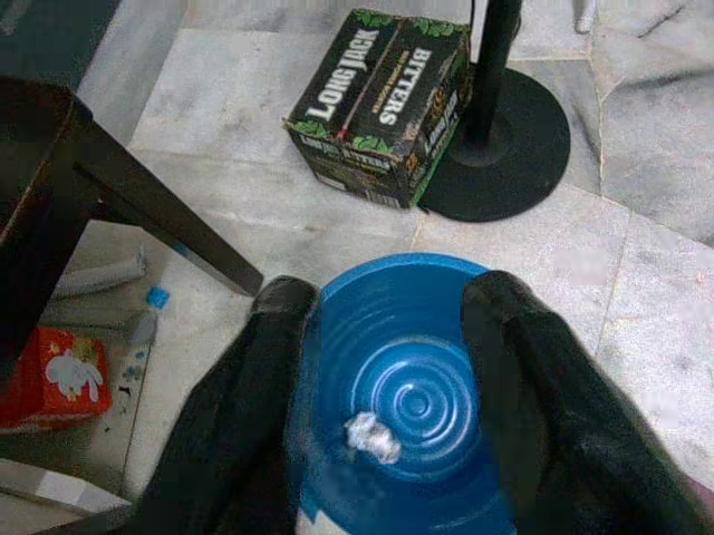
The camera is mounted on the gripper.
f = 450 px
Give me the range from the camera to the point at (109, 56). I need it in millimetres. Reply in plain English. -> Measured from the camera, the point at (109, 56) is 870 millimetres away.
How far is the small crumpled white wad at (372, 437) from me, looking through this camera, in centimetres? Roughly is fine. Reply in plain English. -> The distance between the lens and the small crumpled white wad at (372, 437) is 57 centimetres.
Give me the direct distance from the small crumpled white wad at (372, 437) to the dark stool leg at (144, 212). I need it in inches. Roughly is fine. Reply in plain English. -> The small crumpled white wad at (372, 437) and the dark stool leg at (144, 212) sit about 15 inches from each other.
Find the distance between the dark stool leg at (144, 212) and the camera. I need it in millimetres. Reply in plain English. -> The dark stool leg at (144, 212) appears at a camera distance of 414 millimetres.
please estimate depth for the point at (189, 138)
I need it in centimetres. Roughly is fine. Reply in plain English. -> Along the camera's viewing axis, the point at (189, 138) is 80 centimetres out.
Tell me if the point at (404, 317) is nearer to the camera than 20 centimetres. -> Nope.
